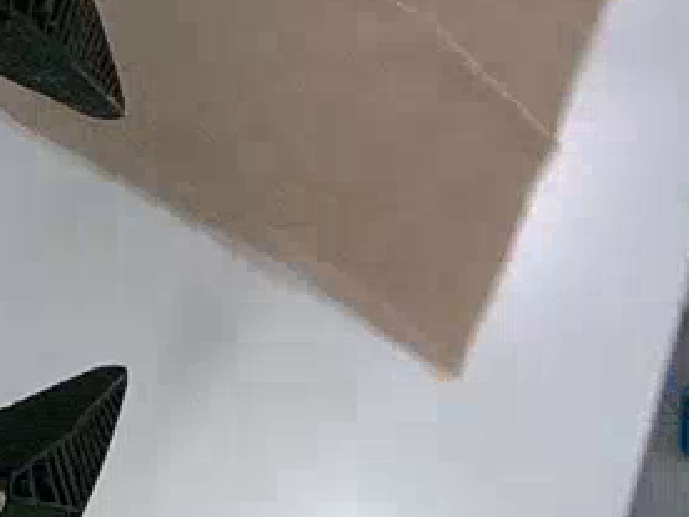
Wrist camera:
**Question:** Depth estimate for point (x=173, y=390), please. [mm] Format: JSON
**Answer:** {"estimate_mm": 280}

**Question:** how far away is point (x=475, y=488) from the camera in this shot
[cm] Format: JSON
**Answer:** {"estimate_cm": 37.5}

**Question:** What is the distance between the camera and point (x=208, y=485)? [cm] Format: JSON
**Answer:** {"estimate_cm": 28.6}

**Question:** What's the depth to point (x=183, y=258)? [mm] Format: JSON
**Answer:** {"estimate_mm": 288}

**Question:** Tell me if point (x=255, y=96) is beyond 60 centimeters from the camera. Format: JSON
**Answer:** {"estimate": false}

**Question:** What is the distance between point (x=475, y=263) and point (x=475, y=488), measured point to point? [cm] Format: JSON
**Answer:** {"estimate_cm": 15.4}

